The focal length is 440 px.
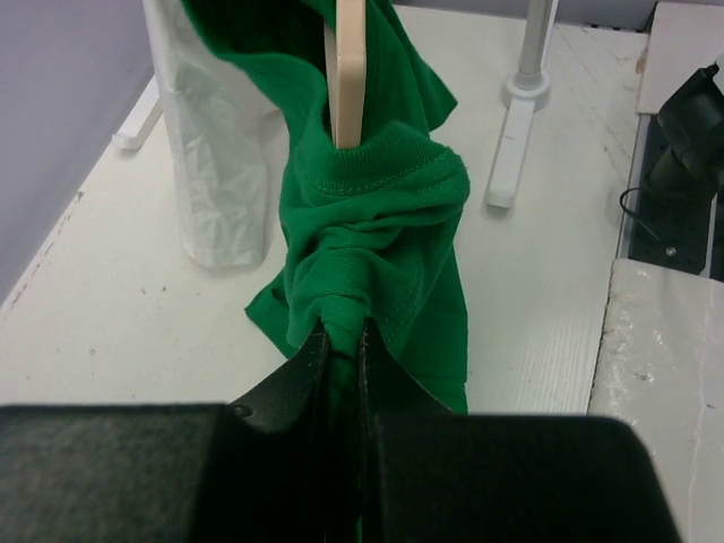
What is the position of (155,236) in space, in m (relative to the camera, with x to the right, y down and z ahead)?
(-0.279, -0.050, 0.573)

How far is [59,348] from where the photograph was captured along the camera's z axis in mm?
529

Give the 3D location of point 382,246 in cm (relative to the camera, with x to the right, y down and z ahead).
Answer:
(0.4, -0.9, 14.1)

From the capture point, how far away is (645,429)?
1.326 feet

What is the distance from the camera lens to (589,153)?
532 millimetres

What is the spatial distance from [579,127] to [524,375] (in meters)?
0.323

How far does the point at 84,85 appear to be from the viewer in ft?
2.058

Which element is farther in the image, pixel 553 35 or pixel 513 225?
pixel 553 35

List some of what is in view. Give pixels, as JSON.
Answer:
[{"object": "hanger", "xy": [348, 80]}]

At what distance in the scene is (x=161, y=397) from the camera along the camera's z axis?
1.601 ft

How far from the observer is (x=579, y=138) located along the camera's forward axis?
542mm

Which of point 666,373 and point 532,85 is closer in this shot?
point 666,373

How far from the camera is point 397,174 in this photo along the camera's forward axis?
13.9 centimetres

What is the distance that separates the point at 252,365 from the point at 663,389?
1.362 feet

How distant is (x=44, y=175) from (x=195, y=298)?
30.5 cm

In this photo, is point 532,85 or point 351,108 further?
point 532,85

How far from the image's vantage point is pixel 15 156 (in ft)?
1.864

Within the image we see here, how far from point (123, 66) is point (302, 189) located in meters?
0.706
